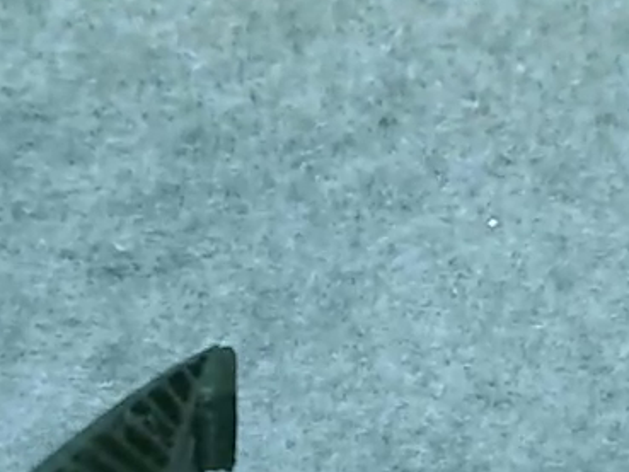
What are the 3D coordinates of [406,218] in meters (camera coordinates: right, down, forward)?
(0.021, -0.004, 0.173)

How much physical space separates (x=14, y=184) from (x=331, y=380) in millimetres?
82

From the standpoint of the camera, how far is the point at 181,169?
165mm

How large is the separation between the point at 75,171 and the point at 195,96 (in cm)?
3.0

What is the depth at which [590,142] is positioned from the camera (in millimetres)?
176

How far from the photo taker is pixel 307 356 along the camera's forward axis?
0.573 feet

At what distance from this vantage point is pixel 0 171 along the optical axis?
0.528ft

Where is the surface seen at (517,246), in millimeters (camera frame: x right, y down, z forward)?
(46, 2, 177)

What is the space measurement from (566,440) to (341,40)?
0.107 metres

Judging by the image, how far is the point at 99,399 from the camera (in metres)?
0.170

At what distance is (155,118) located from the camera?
0.163 meters

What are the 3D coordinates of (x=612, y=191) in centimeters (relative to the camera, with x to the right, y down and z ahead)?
(6.8, -1.0, 17.8)

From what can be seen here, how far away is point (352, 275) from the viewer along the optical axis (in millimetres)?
173

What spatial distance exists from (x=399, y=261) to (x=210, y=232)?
0.043 metres

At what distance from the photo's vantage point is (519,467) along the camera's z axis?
0.600 feet

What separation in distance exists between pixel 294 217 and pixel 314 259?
11mm

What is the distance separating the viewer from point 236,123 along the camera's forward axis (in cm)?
16.6

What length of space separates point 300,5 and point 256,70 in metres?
0.017
